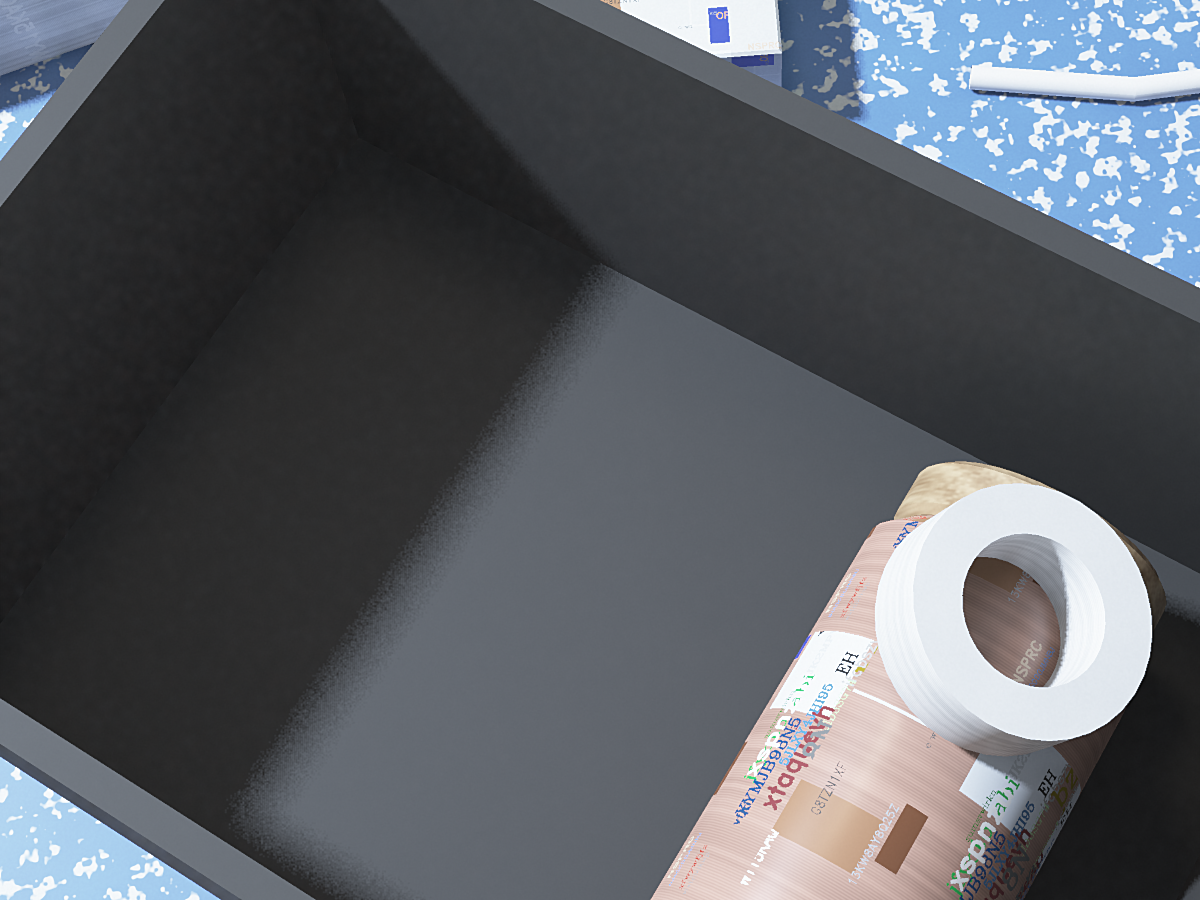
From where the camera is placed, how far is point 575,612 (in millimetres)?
518

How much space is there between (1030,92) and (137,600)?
277 millimetres

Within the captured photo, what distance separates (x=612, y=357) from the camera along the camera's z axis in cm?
54.4

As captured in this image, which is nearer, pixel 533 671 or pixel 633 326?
pixel 533 671

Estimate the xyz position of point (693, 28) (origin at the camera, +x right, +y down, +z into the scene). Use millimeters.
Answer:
(25, -113, 550)

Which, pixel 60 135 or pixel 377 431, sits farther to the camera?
pixel 377 431

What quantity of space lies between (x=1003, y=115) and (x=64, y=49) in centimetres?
26.9

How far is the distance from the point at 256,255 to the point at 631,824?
7.27 inches

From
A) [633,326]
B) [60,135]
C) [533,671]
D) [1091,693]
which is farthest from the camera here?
[633,326]

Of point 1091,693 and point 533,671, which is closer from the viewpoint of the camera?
point 1091,693

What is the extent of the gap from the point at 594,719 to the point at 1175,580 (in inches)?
5.85

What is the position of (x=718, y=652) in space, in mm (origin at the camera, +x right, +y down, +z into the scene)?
(30, 51, 511)

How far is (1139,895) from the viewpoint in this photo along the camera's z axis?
1.580ft

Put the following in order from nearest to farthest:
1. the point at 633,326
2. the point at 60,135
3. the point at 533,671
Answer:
the point at 60,135
the point at 533,671
the point at 633,326

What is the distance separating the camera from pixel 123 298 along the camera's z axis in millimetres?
503

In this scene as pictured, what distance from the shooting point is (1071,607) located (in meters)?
0.43

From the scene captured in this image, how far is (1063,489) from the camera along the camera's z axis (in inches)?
20.19

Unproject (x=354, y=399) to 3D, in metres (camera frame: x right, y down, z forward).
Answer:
(-0.065, -0.013, 0.545)

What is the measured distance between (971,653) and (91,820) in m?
0.23

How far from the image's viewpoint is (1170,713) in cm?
49.8

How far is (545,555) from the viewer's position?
52.4 cm

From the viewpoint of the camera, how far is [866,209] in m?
0.45

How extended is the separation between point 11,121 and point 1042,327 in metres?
0.31
